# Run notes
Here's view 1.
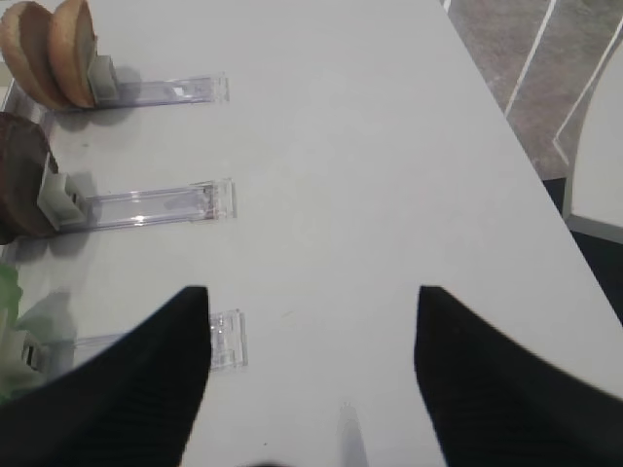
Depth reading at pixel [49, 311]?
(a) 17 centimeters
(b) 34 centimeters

(b) 34 centimeters

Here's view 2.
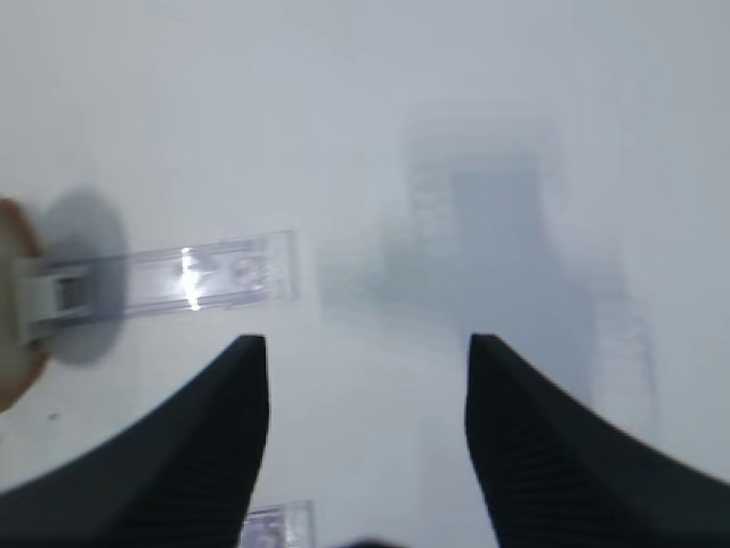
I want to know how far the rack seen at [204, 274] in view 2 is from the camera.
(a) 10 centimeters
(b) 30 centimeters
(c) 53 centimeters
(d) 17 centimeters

(b) 30 centimeters

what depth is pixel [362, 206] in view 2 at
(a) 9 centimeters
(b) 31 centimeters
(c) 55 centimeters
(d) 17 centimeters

(b) 31 centimeters

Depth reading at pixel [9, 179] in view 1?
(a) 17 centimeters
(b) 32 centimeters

(b) 32 centimeters

